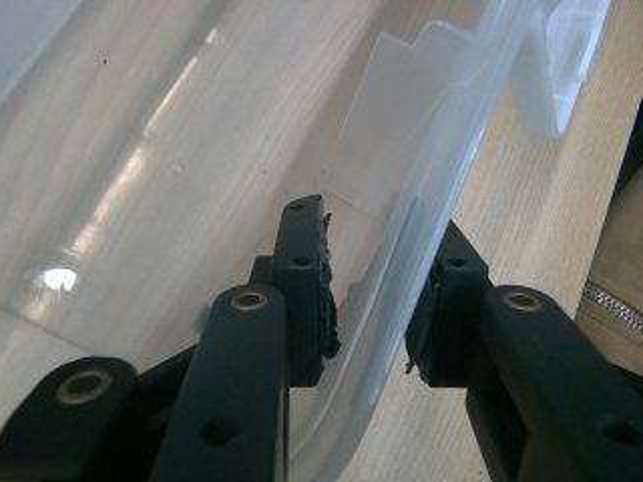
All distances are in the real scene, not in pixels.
how far away is pixel (322, 51) from pixel (320, 179) Answer: ~0.059 m
how far away is pixel (167, 374) from pixel (639, 29) Answer: ~0.267 m
how far away is pixel (209, 179) from pixel (79, 386) Answer: ~0.118 m
Depth of pixel (167, 374) from the viewer? Answer: ~0.070 m
Depth check: is pixel (320, 179) in front of pixel (639, 29) from the camera's point of view? Answer: yes
